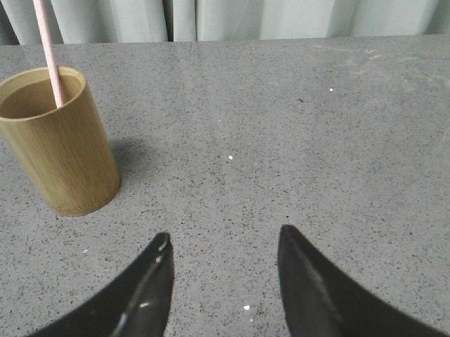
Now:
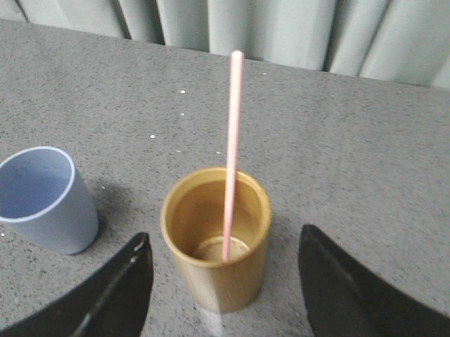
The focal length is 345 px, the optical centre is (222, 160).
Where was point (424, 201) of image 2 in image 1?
[251, 107]
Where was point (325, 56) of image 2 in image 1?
[166, 30]
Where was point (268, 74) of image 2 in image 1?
[118, 49]
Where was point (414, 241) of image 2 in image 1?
[246, 132]
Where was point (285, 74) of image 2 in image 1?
[133, 48]
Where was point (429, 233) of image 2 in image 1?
[256, 125]
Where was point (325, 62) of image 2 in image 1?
[167, 35]
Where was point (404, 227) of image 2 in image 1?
[238, 125]
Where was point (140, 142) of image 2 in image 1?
out of view
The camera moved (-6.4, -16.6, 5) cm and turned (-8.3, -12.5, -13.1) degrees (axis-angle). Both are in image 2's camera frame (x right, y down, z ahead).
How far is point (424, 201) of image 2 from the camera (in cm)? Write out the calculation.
Same point in image 1: (251, 107)
Lens distortion: small
Without the rotation = (251, 107) rotated by (8.3, 12.5, 13.1) degrees = (350, 68)
Parallax in y = 68 - 201 = -133 px
Pixels from centre = 68 - 160 = -92 px
Depth = (focal length × move down - pixels from centre × move ahead) / parallax = (345 × (-16.6) - (-92) × 5) / (-133) = (-5727 - (-460)) / (-133) = -5267 / (-133) = 39.6 cm
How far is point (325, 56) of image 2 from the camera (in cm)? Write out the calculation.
Same point in image 1: (166, 30)
Lens distortion: small
Without the rotation = (166, 30) rotated by (8.3, 12.5, 13.1) degrees = (279, -32)
Parallax in y = -32 - 56 = -88 px
Pixels from centre = -32 - 160 = -192 px
Depth = (focal length × move down - pixels from centre × move ahead) / parallax = (345 × (-16.6) - (-192) × 5) / (-88) = (-5727 - (-960)) / (-88) = -4767 / (-88) = 54.2 cm
